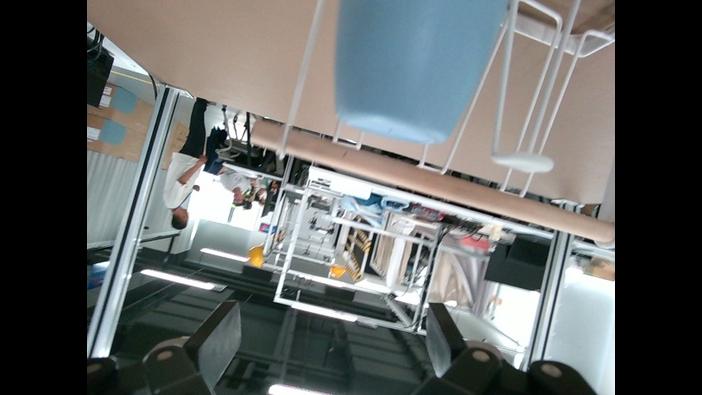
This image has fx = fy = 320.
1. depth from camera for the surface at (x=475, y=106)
46.6 centimeters.
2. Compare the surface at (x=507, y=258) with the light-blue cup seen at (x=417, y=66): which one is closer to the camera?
The light-blue cup seen at (x=417, y=66).
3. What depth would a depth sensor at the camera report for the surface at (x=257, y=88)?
62.7 centimeters.
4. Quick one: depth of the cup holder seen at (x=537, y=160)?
14.1 centimeters.
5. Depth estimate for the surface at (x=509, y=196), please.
19.0 centimeters.
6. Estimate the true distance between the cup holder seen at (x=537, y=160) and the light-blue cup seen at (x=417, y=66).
6.7 centimeters.
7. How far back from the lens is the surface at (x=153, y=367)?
9.8 centimeters.
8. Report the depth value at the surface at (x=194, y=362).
10.8 centimeters.
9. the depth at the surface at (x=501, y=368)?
10.0 centimeters.
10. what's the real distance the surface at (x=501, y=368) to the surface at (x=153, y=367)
10.9 centimeters.
